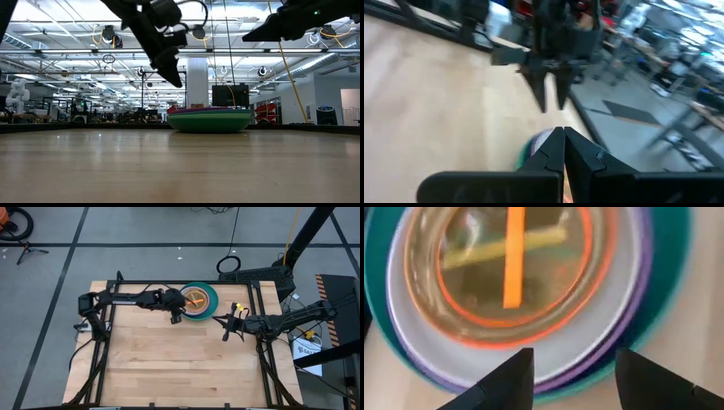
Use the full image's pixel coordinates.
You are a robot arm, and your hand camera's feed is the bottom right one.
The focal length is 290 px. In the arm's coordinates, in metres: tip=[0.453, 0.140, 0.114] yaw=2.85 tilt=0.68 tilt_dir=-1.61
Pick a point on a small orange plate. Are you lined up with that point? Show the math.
Small orange plate: pixel (486, 286)
Where the gripper would land if it went straight down: (589, 379)
Offset right in the picture ≈ -0.070 m
Offset up in the picture ≈ 0.067 m
Picture right, in the arm's axes = (cos(yaw), sin(yaw)) = (cos(2.85), sin(2.85)) = (-0.958, 0.287)
Picture up, in the arm's axes = (-sin(yaw), cos(yaw)) = (-0.287, -0.958)
Move = offset right × picture right + offset up × picture up = -0.070 × (-0.958, 0.287) + 0.067 × (-0.287, -0.958) = (0.048, -0.084) m
Target = tip + move = (0.453, 0.140) + (0.048, -0.084) = (0.501, 0.056) m
Distance to move = √(0.048² + (-0.084)²) = 0.097 m
Lined up (within 0.02 m)? 0.097 ≥ 0.02, so no
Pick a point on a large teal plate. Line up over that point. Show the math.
Large teal plate: pixel (666, 233)
Where the gripper would land if it went straight down: (589, 379)
Offset right in the picture ≈ 0.056 m
Offset up in the picture ≈ 0.093 m
Picture right, in the arm's axes = (cos(yaw), sin(yaw)) = (cos(2.85), sin(2.85)) = (-0.958, 0.287)
Picture up, in the arm's axes = (-sin(yaw), cos(yaw)) = (-0.287, -0.958)
Move = offset right × picture right + offset up × picture up = 0.056 × (-0.958, 0.287) + 0.093 × (-0.287, -0.958) = (-0.080, -0.073) m
Target = tip + move = (0.453, 0.140) + (-0.080, -0.073) = (0.373, 0.067) m
Distance to move = √((-0.080)² + (-0.073)²) = 0.108 m
Lined up before moving (within 0.02 m)? 0.108 ≥ 0.02, so no
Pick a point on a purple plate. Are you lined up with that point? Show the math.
Purple plate: pixel (638, 286)
Where the gripper would land if it went straight down: (589, 379)
Offset right in the picture ≈ 0.033 m
Offset up in the picture ≈ 0.052 m
Picture right, in the arm's axes = (cos(yaw), sin(yaw)) = (cos(2.85), sin(2.85)) = (-0.958, 0.287)
Picture up, in the arm's axes = (-sin(yaw), cos(yaw)) = (-0.287, -0.958)
Move = offset right × picture right + offset up × picture up = 0.033 × (-0.958, 0.287) + 0.052 × (-0.287, -0.958) = (-0.047, -0.040) m
Target = tip + move = (0.453, 0.140) + (-0.047, -0.040) = (0.406, 0.100) m
Distance to move = √((-0.047)² + (-0.040)²) = 0.062 m
Lined up (within 0.02 m)? 0.062 ≥ 0.02, so no
